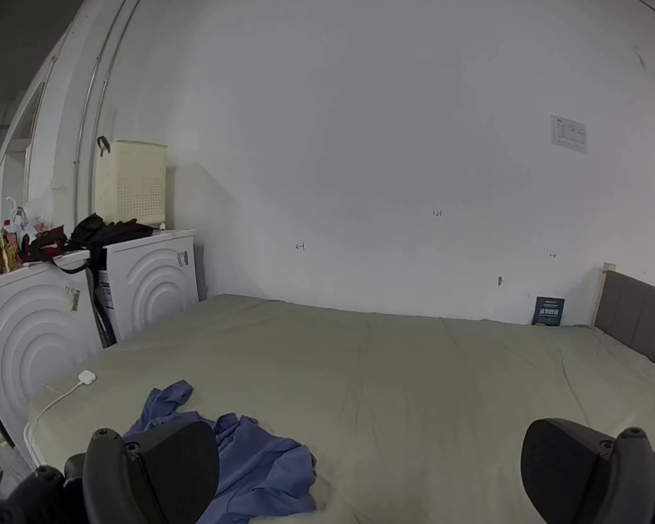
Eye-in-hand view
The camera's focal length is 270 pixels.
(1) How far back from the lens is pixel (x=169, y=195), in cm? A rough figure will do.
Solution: 156 centimeters
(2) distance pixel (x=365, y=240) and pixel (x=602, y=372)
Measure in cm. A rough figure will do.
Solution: 112 centimeters
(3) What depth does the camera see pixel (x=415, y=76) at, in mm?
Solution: 1057 millimeters
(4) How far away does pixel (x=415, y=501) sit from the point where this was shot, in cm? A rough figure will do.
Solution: 30 centimeters
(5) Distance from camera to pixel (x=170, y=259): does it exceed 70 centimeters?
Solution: yes
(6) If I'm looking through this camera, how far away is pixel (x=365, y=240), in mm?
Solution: 1249 millimeters
